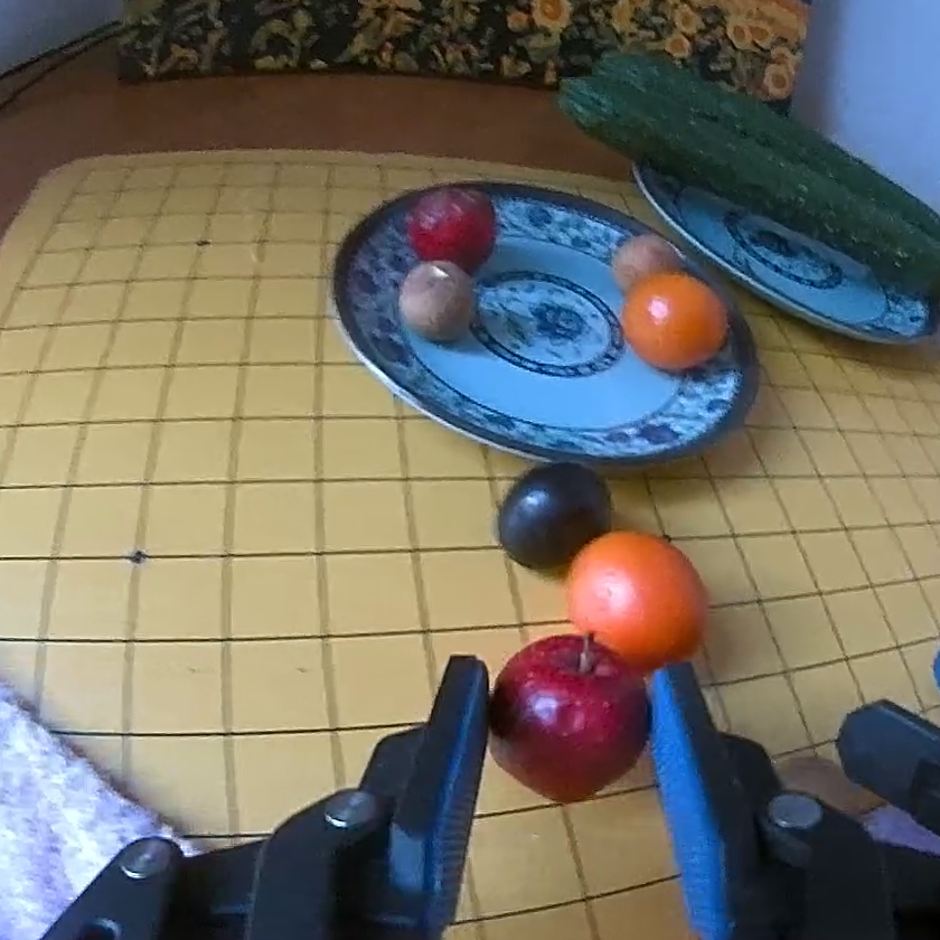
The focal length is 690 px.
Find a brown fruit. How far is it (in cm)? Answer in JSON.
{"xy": [433, 295], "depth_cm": 19.4}
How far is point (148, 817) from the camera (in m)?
0.105
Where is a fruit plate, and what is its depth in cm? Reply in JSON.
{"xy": [545, 377], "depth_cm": 21.3}
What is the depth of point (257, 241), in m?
0.224
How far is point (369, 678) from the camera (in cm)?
14.5
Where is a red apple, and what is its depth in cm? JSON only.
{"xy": [570, 710], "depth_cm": 11.6}
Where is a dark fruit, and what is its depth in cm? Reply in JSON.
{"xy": [557, 508], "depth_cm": 15.9}
